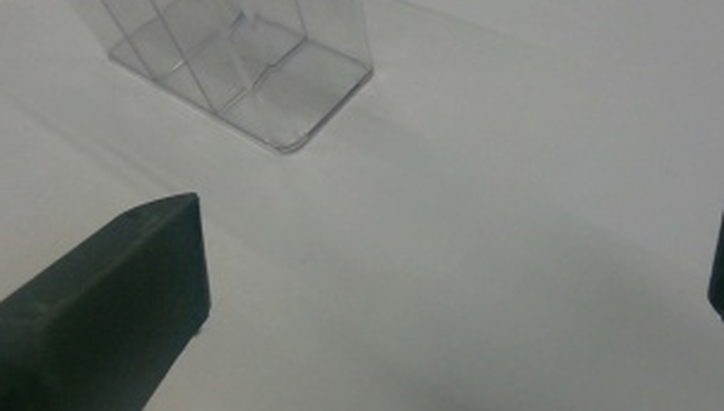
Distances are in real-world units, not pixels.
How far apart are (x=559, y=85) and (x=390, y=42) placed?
79 millimetres

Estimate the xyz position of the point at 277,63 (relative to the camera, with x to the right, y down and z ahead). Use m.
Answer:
(-0.029, -0.049, 0.182)

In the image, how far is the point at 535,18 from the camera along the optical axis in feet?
0.763

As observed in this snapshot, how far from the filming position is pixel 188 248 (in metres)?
0.085

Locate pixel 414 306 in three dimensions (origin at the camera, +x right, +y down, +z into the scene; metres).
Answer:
(0.017, 0.032, 0.167)

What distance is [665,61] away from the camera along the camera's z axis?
8.09 inches

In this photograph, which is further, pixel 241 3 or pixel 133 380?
pixel 241 3

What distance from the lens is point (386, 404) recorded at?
0.499ft

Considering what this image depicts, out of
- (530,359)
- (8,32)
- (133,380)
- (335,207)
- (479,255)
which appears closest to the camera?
(133,380)

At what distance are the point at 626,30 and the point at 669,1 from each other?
3.0 cm

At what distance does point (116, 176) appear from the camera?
0.716ft

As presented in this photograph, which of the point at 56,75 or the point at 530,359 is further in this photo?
the point at 56,75

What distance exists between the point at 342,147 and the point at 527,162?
7.2cm

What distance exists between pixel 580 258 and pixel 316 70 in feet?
0.386

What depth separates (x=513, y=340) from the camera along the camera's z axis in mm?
155

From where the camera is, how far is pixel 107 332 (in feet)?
0.225

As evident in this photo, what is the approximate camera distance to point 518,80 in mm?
212

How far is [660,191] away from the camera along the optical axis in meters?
0.174

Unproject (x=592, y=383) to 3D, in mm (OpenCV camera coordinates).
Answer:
(65, 50, 145)

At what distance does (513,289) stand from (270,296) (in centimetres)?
7.9

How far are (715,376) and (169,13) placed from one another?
0.200 m

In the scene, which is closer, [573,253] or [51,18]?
[573,253]

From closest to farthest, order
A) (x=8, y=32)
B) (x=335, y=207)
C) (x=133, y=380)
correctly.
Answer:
1. (x=133, y=380)
2. (x=335, y=207)
3. (x=8, y=32)
